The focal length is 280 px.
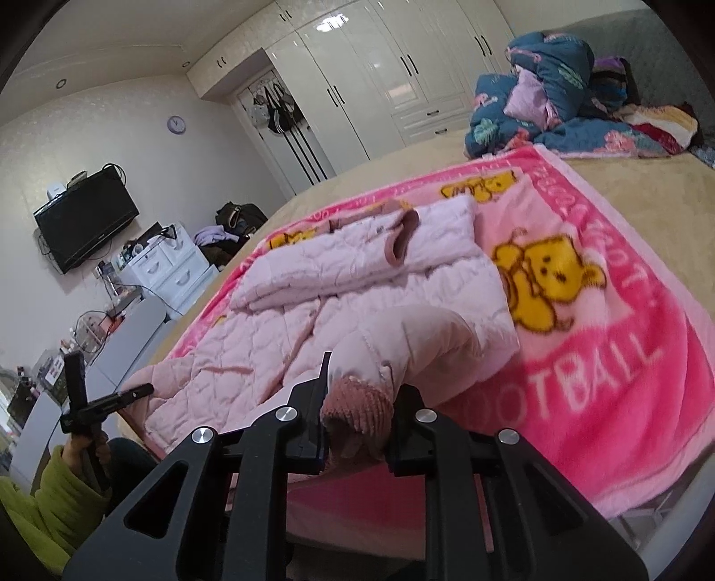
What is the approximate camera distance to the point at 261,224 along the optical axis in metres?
2.408

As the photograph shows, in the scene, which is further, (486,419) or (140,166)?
(140,166)

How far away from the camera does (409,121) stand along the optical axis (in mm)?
2283

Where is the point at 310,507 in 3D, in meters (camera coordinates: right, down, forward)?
(-0.044, 0.211, 0.207)

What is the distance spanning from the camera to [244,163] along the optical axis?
2.953 meters

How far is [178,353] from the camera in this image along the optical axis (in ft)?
1.996

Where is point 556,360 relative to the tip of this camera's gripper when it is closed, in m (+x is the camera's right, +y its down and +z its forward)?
(0.175, 0.023, 0.060)

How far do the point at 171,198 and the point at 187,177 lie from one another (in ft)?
1.114

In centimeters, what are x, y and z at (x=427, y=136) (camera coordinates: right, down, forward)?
(71.6, -155.4, 234.8)

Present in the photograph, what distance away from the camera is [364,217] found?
693mm

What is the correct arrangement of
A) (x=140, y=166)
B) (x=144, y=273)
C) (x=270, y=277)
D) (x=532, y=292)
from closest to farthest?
(x=532, y=292)
(x=270, y=277)
(x=144, y=273)
(x=140, y=166)

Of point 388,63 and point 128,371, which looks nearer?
point 128,371

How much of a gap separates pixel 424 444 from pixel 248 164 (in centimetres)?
367.0

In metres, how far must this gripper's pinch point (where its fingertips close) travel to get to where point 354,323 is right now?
0.228

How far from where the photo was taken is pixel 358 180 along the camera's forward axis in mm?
1337

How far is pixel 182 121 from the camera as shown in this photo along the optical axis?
2.055 meters

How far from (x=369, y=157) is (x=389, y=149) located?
0.724 feet

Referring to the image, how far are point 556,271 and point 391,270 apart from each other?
0.229m

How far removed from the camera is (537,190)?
17.90 inches

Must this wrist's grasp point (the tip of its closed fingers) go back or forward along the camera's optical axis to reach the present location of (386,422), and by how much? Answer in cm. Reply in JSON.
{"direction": "back", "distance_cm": 5.3}

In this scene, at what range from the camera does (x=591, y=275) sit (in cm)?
22.2

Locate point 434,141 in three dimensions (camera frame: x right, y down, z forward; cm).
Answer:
(48.7, -94.8, 147.2)

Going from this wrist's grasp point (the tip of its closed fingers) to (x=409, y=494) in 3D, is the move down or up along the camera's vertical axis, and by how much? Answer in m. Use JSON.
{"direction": "down", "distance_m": 0.132}

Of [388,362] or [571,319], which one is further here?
[571,319]

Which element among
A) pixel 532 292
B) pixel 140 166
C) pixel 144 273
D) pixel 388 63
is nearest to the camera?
pixel 532 292

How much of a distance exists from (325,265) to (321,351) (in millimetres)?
159

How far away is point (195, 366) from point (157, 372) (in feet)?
0.243
